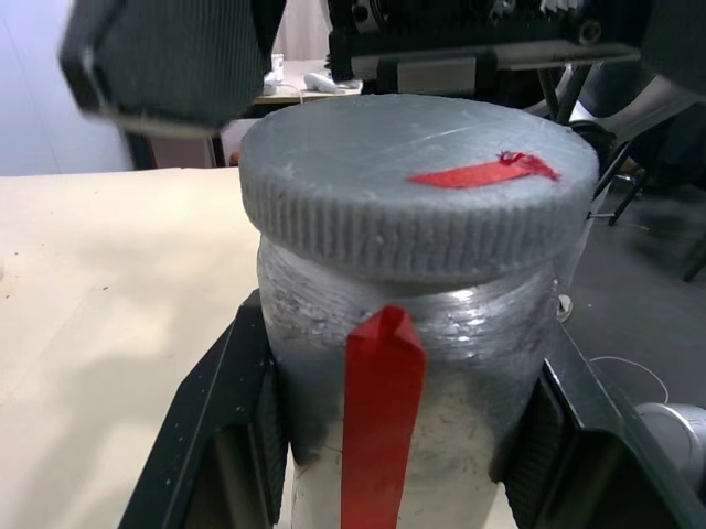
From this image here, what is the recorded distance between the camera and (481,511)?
0.07 meters

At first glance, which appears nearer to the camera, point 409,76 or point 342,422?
point 342,422

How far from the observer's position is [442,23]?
100 mm

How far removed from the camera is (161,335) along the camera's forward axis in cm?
34.4

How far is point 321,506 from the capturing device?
73mm

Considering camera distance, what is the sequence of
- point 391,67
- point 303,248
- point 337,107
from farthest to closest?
1. point 391,67
2. point 337,107
3. point 303,248

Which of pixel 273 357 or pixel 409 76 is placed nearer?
pixel 273 357

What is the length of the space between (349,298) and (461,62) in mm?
76

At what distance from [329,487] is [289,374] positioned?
0.02 meters

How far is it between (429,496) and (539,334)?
31mm

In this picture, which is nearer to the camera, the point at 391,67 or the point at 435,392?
the point at 435,392

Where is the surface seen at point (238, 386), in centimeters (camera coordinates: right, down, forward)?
(-1.6, 1.7, 6.1)

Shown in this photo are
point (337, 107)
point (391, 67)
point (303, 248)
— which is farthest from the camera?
point (391, 67)

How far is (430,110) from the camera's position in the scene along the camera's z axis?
0.238 feet

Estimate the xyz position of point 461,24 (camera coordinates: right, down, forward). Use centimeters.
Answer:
(2.5, -5.6, 10.0)

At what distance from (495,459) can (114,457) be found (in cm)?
25.9

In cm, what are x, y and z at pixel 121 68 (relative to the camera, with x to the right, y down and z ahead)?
(-3.5, -3.0, 6.5)

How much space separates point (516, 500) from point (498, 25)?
0.10 m

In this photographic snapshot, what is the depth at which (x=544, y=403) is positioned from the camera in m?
0.06

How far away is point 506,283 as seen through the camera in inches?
2.20

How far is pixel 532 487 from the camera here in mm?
65

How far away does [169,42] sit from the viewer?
0.238 feet
